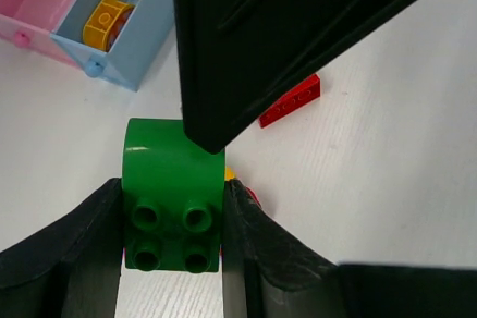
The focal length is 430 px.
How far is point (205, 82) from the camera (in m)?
0.108
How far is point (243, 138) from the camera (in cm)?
40.4
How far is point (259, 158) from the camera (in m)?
0.392
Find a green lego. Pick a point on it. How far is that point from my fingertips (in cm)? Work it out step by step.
Where the fingertips would meet: at (169, 189), depth ~ 14.9 cm
Green lego: at (171, 178), depth ~ 12.8 cm
Ahead = object depth - fingertip depth = 12.8 - 14.9 = -2.1 cm
Right of the fingertips ~ 0.1 cm
Down from the fingertips ~ -0.6 cm
Distance = sqrt(ahead**2 + right**2 + down**2) = sqrt((-2.1)**2 + 0.1**2 + (-0.6)**2) = 2.2 cm
